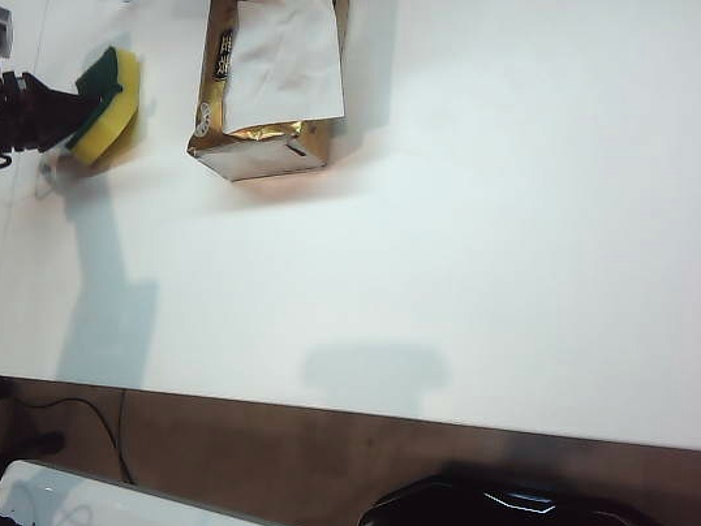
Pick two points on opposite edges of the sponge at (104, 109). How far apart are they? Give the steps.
Actual size ≈ 11.1 cm
Edges: (97, 159), (113, 47)
Apparent size = √((113 − 97)² + (159 − 47)²) = 113 px
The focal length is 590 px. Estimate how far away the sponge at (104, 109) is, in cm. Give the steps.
Depth = focal length × actual size / apparent size = 590 × 11.1 / 113 = 58.0 cm
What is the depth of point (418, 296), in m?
0.378
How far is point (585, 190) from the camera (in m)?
0.330
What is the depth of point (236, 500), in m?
1.378
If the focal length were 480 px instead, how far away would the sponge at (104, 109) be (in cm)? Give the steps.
Depth = focal length × actual size / apparent size = 480 × 11.1 / 113 = 47.2 cm
